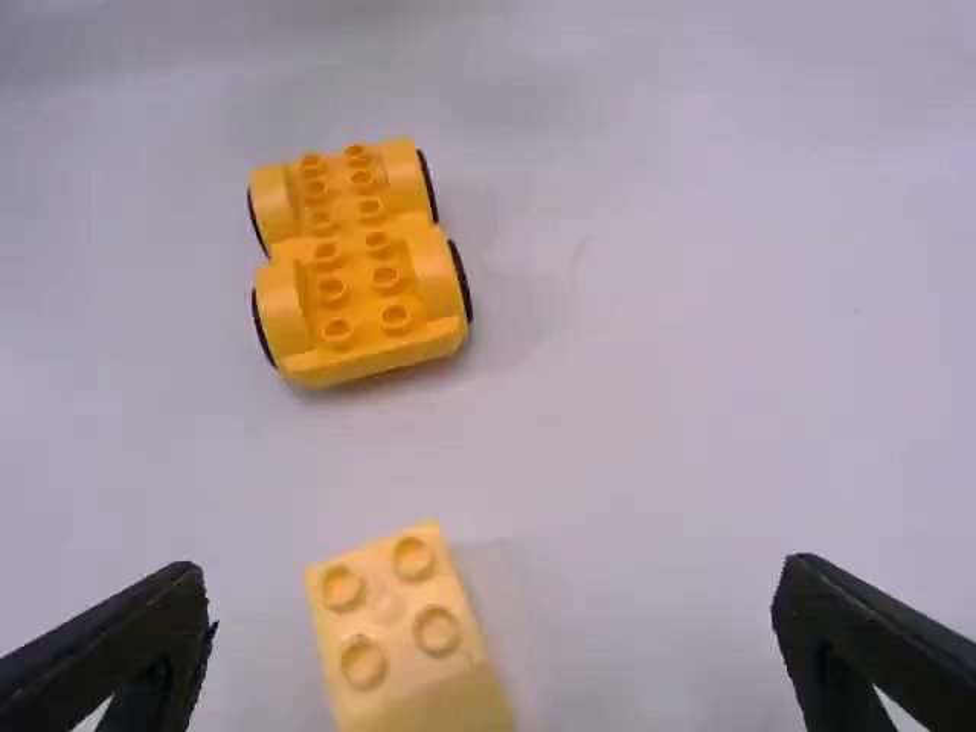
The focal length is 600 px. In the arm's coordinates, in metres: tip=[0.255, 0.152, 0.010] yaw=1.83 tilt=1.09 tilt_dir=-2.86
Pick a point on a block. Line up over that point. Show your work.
Block: at (400, 632)
Spot straight below the gripper: (505, 659)
Gap right in the image ≈ -0.020 m
Gap up in the image ≈ 0.001 m
Image right, in the arm's axes = (cos(yaw), sin(yaw)) = (cos(1.83), sin(1.83)) = (-0.256, 0.967)
Image up, in the arm's axes = (-sin(yaw), cos(yaw)) = (-0.967, -0.256)
Move = gap right × image right + gap up × image up = -0.020 × (-0.256, 0.967) + 0.001 × (-0.967, -0.256) = (0.004, -0.020) m
Target = tip + move = (0.255, 0.152) + (0.004, -0.020) = (0.259, 0.132) m
Length of the move = √(0.004² + (-0.020)²) = 0.02040 m
Lined up before the move (within 0.02 m)? 0.02040 ≥ 0.02, so no
